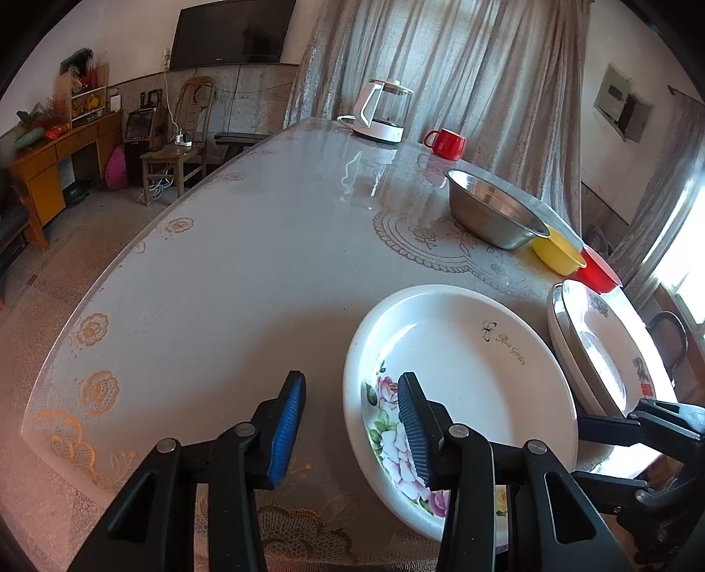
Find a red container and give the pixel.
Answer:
(597, 269)

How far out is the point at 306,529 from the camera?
3.28 inches

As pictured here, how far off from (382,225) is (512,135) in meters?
1.913

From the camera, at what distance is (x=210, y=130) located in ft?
5.268

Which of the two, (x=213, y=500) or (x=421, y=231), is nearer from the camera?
(x=213, y=500)

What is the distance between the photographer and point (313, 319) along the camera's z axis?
6.33 inches

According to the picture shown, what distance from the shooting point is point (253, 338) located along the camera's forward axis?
14.2 cm

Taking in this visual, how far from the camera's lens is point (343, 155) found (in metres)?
0.422

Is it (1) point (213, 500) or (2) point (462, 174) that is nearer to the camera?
(1) point (213, 500)

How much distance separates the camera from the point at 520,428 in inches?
5.16

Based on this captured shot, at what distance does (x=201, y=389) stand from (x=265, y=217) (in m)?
0.166

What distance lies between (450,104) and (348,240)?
6.212 ft

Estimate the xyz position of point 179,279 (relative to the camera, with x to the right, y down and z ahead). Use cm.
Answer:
(-11.4, -1.9, 15.5)

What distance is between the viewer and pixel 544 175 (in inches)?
53.87

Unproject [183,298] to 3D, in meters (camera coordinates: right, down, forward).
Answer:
(-0.104, -0.006, 0.147)

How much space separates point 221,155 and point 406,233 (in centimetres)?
211.4

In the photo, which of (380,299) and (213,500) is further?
(380,299)

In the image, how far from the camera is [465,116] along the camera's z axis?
1404 millimetres
